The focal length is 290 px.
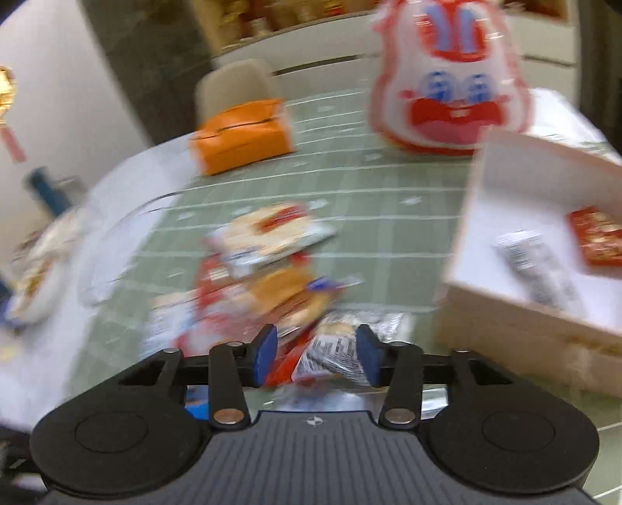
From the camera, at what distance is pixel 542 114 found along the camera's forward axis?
32.0 cm

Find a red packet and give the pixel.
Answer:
(597,237)

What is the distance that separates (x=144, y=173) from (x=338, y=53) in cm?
94.2

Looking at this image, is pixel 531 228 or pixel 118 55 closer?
pixel 531 228

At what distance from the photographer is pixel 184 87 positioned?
1.325 meters

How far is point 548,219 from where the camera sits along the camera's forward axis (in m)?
0.208

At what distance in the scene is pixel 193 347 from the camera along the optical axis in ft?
0.657

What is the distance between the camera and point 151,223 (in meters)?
0.417

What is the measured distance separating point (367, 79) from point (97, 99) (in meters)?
1.947

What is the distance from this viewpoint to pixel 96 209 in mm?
602

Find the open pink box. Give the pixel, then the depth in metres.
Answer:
[517, 241], 0.201 metres

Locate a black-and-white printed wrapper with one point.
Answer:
(334, 351)

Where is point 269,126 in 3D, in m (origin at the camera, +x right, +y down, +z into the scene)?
(-0.065, -0.199, 0.389)

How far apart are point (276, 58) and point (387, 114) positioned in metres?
1.151

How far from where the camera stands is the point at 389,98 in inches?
10.64

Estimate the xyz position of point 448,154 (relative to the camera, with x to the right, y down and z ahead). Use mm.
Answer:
(158, -127, 299)

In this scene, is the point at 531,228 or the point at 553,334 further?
the point at 531,228

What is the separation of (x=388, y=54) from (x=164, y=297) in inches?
14.02

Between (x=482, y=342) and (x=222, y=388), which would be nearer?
(x=222, y=388)

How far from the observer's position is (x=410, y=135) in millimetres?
289
